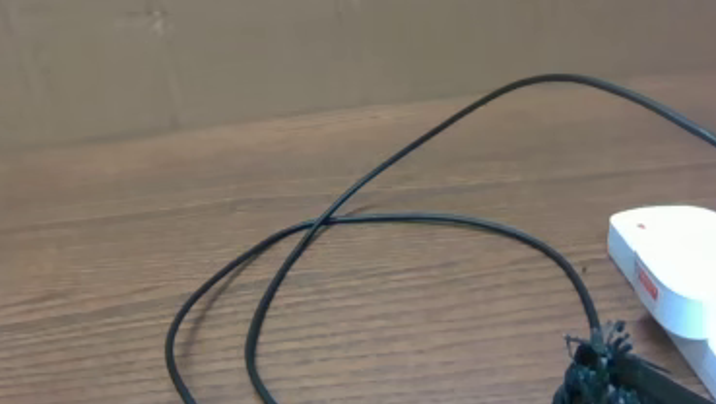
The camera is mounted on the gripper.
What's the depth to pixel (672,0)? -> 23.5 inches
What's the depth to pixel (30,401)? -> 13.3 inches
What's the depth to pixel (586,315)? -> 14.3 inches
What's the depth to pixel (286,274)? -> 16.3 inches
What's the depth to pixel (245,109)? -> 24.8 inches
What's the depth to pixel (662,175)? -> 18.6 inches
